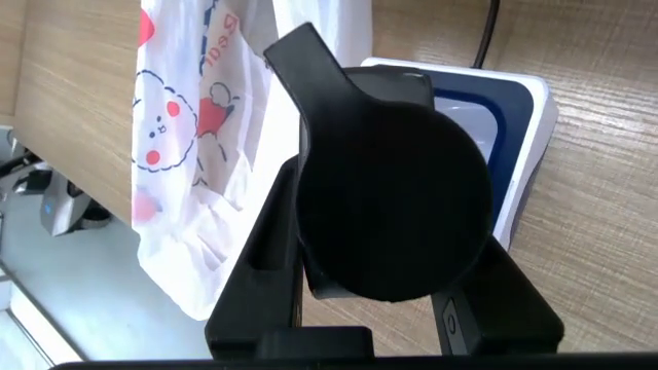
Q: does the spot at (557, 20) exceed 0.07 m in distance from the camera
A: yes
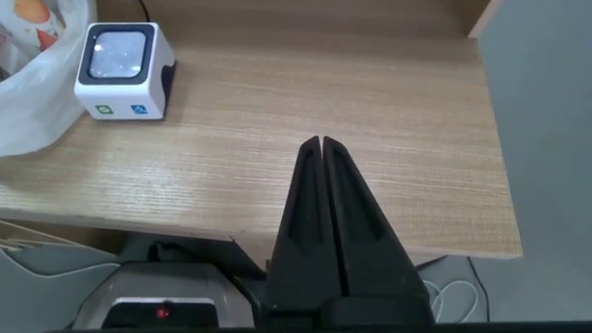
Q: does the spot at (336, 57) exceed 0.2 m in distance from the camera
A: yes
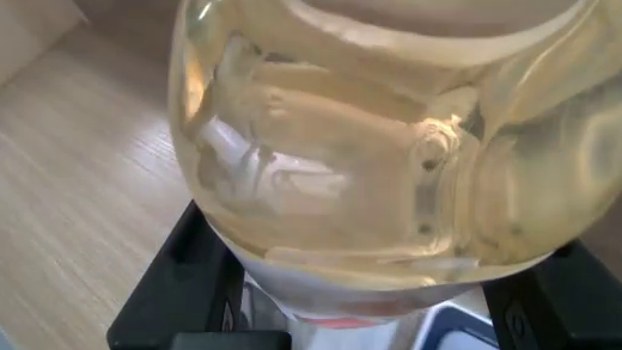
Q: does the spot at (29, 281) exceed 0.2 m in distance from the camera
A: yes
